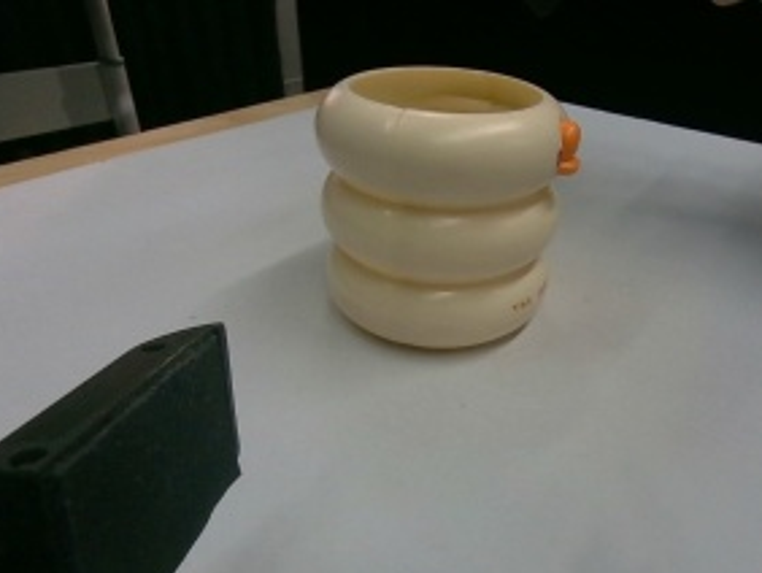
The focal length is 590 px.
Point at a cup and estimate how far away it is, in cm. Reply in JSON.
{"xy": [439, 204], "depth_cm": 21.4}
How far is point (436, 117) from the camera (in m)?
0.21
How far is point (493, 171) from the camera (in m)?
0.21
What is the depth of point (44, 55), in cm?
156.2
